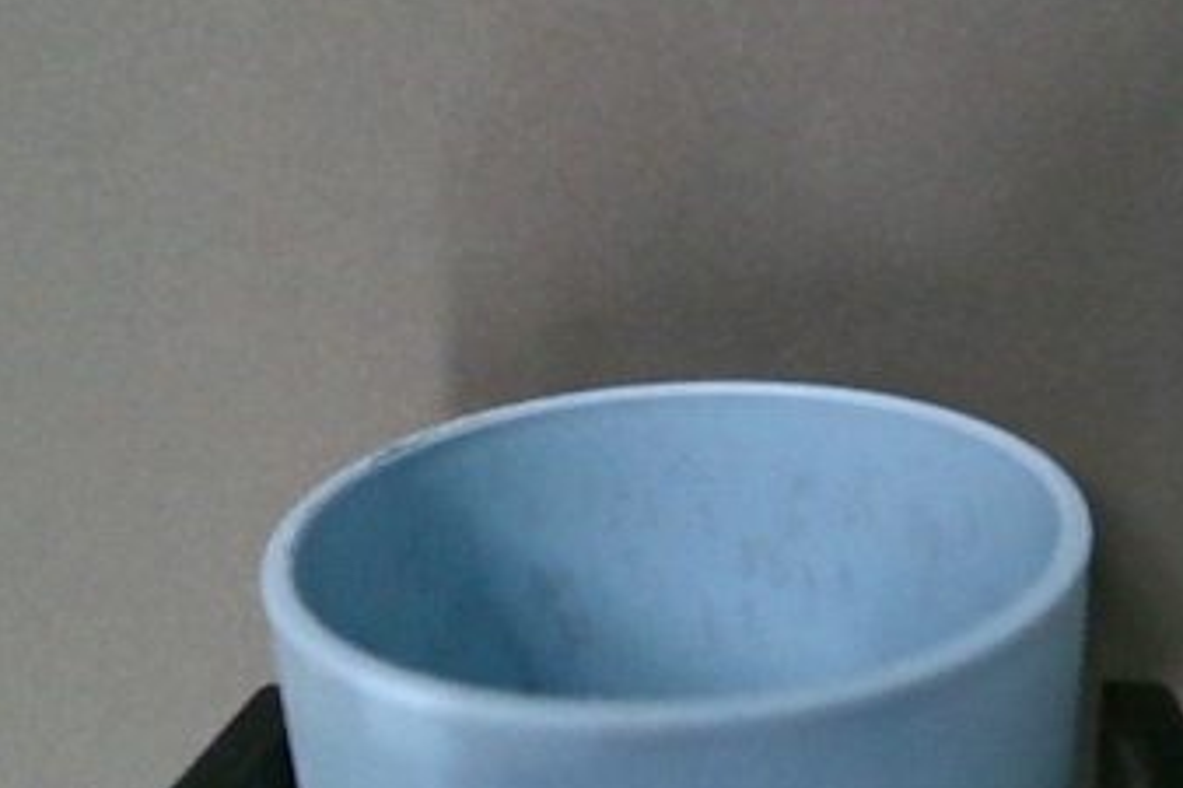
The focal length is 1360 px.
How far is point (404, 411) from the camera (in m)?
0.180
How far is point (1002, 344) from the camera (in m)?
0.167
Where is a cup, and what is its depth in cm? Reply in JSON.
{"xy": [719, 786], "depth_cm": 10.6}
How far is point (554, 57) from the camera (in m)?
0.171
